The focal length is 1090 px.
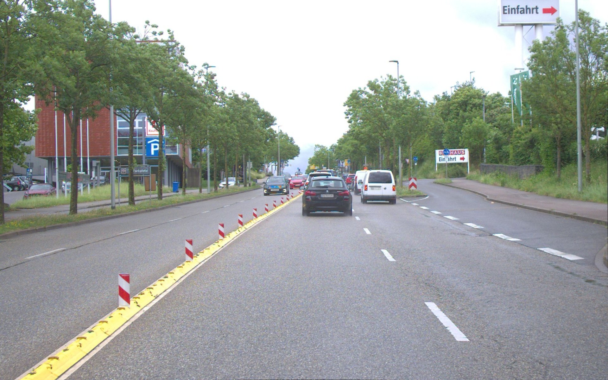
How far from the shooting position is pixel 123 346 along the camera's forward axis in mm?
9493

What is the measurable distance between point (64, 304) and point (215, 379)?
17.6 feet

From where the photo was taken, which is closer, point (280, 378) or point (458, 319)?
point (280, 378)

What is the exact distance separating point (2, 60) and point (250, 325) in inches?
1018

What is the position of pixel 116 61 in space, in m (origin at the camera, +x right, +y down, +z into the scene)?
(-7.27, -4.82, 42.41)

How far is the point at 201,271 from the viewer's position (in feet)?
55.3

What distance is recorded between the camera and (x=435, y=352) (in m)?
9.36

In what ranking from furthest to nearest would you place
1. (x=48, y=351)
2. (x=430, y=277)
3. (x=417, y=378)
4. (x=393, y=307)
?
1. (x=430, y=277)
2. (x=393, y=307)
3. (x=48, y=351)
4. (x=417, y=378)

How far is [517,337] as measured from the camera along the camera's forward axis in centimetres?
1040

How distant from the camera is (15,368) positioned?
8539mm

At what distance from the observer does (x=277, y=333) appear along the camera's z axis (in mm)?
10516

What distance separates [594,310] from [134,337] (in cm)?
546

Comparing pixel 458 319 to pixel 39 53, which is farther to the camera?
pixel 39 53

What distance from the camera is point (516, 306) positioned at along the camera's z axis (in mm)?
12749

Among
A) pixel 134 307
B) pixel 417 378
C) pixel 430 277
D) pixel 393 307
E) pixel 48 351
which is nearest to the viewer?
pixel 417 378

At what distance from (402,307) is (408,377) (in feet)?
13.7

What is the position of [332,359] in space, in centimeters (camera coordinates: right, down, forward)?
(25, 142, 896)

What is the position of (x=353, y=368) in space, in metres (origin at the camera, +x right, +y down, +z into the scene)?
(0.40, 1.43, 8.54)

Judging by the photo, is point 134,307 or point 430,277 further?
point 430,277

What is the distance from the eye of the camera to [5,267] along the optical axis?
1882 cm

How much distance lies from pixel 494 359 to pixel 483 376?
775 mm

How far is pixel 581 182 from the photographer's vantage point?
59.1 meters

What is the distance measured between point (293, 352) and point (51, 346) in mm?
2162
